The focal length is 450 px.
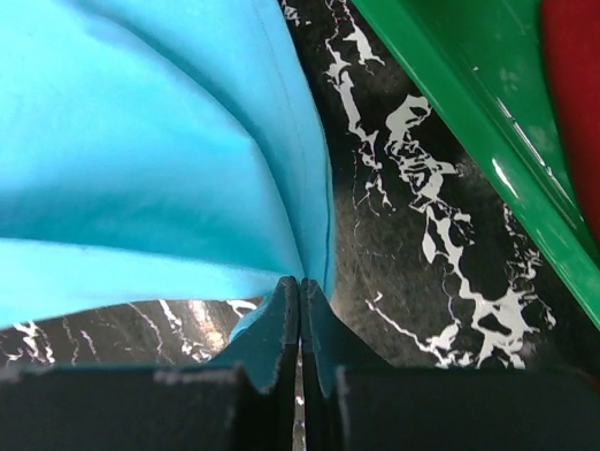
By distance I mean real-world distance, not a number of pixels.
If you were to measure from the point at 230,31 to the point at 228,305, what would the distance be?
15.5 centimetres

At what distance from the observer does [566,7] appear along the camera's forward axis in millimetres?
178

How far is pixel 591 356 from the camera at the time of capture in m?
0.227

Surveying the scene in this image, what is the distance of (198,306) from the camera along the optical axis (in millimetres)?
285

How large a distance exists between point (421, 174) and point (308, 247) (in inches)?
2.79

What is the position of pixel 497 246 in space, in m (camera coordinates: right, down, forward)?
(0.099, 0.011, 0.224)

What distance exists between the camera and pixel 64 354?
33.1cm

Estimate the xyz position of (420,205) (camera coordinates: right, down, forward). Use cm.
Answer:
(6.1, -1.0, 22.8)

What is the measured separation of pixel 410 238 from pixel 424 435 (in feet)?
0.688

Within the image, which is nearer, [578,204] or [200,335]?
[578,204]

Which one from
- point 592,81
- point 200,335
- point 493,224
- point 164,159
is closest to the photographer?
point 592,81

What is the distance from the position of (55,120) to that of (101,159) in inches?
1.52

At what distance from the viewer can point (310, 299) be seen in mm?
122

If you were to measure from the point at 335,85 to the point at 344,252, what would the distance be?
0.087 m

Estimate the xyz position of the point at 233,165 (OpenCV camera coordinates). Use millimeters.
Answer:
(-33, -30, 227)

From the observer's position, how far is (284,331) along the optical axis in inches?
3.87

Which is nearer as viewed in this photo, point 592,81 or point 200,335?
point 592,81

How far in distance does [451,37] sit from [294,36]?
0.073m

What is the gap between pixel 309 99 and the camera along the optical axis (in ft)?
0.699

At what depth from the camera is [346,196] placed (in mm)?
237

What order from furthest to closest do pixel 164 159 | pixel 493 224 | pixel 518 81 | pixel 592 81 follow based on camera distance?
pixel 164 159 → pixel 493 224 → pixel 518 81 → pixel 592 81

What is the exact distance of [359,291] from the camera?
252mm

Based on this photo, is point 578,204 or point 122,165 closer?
point 578,204
